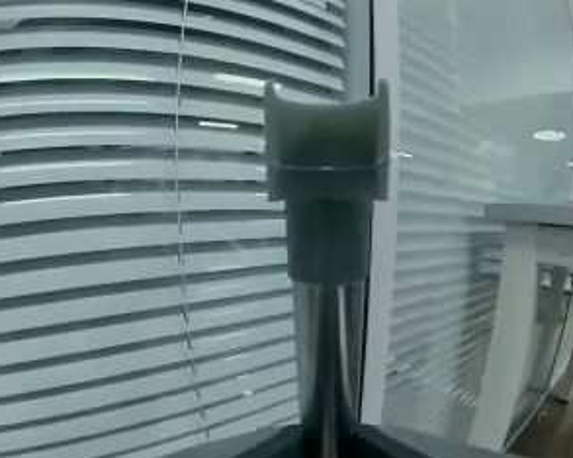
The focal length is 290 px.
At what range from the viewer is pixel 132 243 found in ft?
0.65

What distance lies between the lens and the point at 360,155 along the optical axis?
0.07 metres

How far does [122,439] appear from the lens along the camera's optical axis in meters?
0.18

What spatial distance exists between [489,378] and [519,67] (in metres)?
0.57

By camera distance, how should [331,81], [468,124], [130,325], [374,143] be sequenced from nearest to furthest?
[374,143] < [130,325] < [331,81] < [468,124]

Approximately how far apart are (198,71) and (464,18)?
396 millimetres

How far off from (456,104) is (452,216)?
0.15 meters

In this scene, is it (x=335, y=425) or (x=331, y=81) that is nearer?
(x=335, y=425)

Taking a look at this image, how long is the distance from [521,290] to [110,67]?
19.70 inches

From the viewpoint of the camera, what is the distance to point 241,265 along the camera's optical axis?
236 millimetres

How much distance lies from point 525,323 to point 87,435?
1.661ft

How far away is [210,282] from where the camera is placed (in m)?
0.22

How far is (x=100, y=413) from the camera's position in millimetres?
177

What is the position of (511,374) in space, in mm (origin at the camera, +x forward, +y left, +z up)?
(322, -329, -207)

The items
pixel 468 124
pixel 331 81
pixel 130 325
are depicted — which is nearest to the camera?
pixel 130 325

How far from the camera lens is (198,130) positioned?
0.22 m

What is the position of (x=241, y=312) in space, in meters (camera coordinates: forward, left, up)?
(0.236, 0.038, -0.067)

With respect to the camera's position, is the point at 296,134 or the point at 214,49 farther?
the point at 214,49

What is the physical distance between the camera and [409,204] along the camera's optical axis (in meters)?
0.31

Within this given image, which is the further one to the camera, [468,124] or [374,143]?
[468,124]

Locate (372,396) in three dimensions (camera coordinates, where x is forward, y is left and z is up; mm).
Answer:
(267, -87, -174)

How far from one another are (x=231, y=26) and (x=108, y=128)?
0.12 metres

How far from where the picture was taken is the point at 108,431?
177 mm
